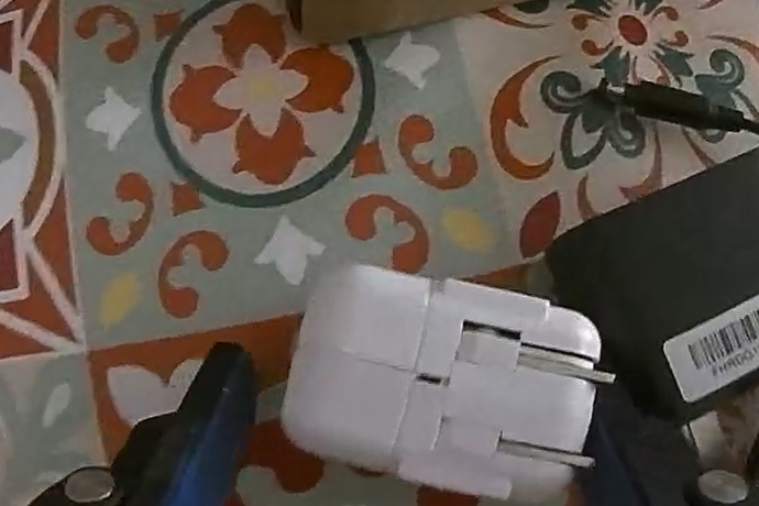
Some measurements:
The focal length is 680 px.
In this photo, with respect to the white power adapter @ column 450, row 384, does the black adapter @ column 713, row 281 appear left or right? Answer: right
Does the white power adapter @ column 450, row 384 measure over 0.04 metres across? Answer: no
